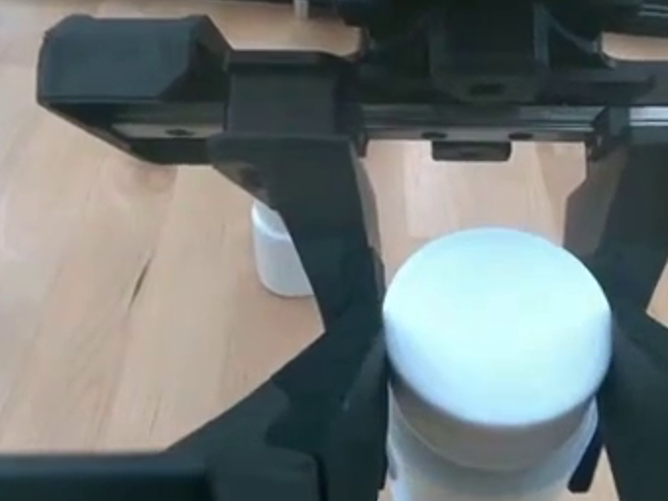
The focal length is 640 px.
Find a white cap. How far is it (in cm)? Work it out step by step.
Location: (496, 301)
Edges: (497, 228), (497, 468)
Apparent size = 468 − 228 = 240 px
Physical size ≈ 4.0 cm
Depth = focal length × physical size / apparent size = 640 × 4.0 / 240 = 10.7 cm
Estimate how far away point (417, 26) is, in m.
0.130
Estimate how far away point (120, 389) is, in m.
0.299
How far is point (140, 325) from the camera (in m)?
0.322
